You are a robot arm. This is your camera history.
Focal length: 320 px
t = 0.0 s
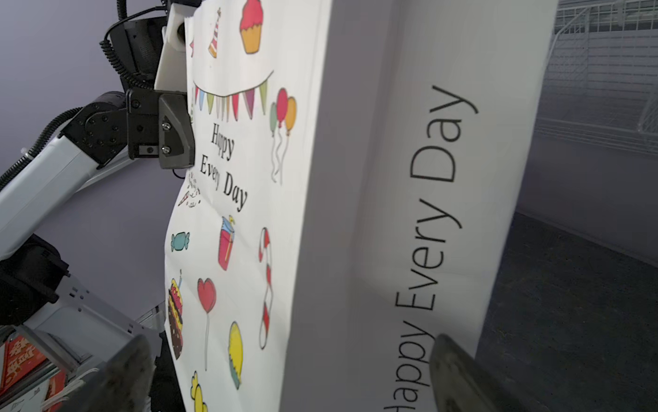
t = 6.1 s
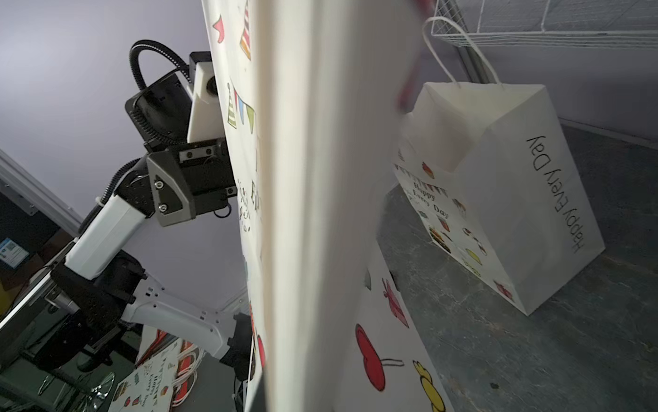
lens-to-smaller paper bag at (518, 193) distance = 41.8 centimeters.
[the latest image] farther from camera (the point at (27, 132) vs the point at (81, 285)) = The point at (27, 132).
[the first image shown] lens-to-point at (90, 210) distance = 65.7 centimeters.
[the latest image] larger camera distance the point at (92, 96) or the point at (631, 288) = The point at (92, 96).
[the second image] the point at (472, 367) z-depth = 50.4 centimeters.
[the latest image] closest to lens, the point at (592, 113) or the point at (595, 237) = The point at (595, 237).
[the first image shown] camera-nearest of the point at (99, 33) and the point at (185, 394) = The point at (185, 394).
